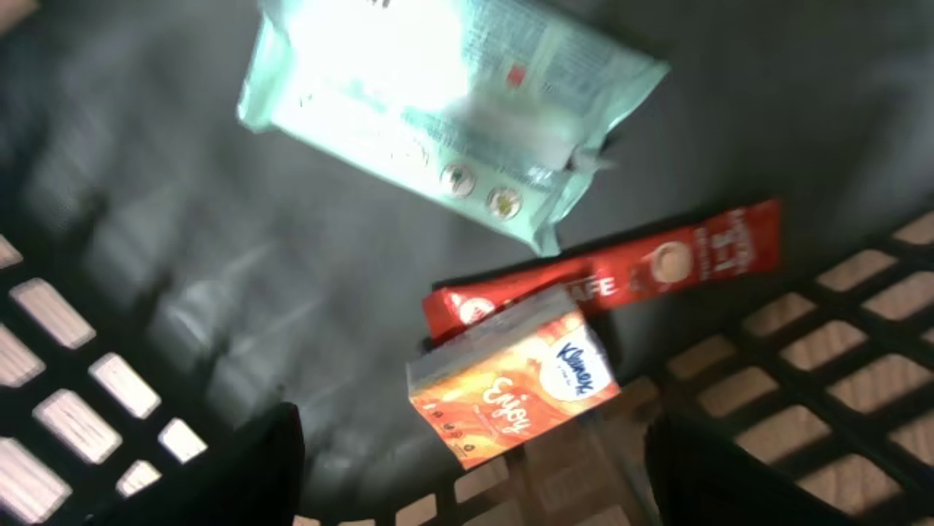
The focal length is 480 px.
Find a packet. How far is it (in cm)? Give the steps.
Position in the image: (721, 249)
Edge pixels: (428, 320), (779, 233)
Apparent size = sqrt((779 - 428)**2 + (320 - 233)**2) = 362 px
Real size ~ 15.9 cm
Depth = focal length * real size / apparent size = 480 * 15.9 / 362 = 21.1 cm
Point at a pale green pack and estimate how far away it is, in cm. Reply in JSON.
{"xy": [464, 95], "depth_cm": 16.9}
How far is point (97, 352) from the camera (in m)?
0.176
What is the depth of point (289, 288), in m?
0.203
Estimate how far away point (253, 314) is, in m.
0.204
